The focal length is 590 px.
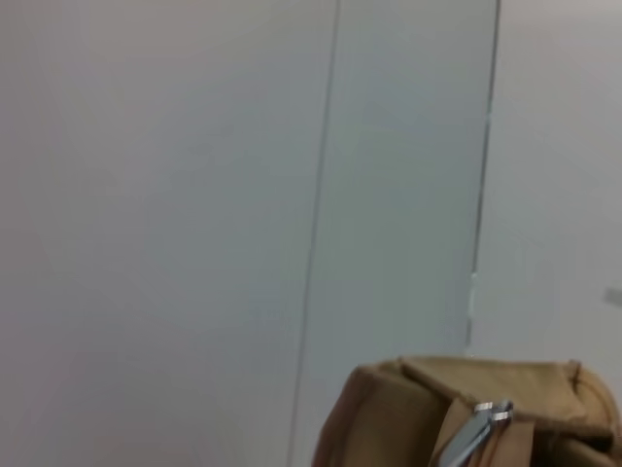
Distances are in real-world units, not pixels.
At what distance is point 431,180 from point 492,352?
0.291 metres

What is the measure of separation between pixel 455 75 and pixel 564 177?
218 mm

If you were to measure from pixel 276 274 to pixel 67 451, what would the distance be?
233 mm

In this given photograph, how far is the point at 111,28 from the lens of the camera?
414mm

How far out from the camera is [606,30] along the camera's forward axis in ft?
2.783

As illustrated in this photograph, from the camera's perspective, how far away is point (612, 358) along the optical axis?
0.805 meters

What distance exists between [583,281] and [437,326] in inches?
8.44

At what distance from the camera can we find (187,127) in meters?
0.470

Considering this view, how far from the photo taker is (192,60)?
47.3cm

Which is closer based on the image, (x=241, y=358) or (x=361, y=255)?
(x=241, y=358)

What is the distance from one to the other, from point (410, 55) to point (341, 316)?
13.54 inches

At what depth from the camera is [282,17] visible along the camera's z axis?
0.554 meters

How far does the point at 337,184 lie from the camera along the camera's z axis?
24.94 inches

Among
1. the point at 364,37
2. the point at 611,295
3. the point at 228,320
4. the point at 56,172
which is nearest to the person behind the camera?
the point at 56,172

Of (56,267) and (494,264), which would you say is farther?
(494,264)

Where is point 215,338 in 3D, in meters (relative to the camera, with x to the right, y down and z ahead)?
(-0.075, 0.086, 0.500)

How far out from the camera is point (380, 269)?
708 millimetres

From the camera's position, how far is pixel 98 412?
416 mm

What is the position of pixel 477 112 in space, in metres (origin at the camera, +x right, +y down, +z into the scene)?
(0.267, -0.191, 0.920)

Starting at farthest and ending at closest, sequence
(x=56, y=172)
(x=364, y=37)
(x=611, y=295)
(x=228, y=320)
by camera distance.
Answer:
(x=611, y=295), (x=364, y=37), (x=228, y=320), (x=56, y=172)

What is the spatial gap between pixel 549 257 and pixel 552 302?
65 millimetres

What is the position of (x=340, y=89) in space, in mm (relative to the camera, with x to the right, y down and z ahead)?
(38, -156, 632)

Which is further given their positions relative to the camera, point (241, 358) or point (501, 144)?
point (501, 144)
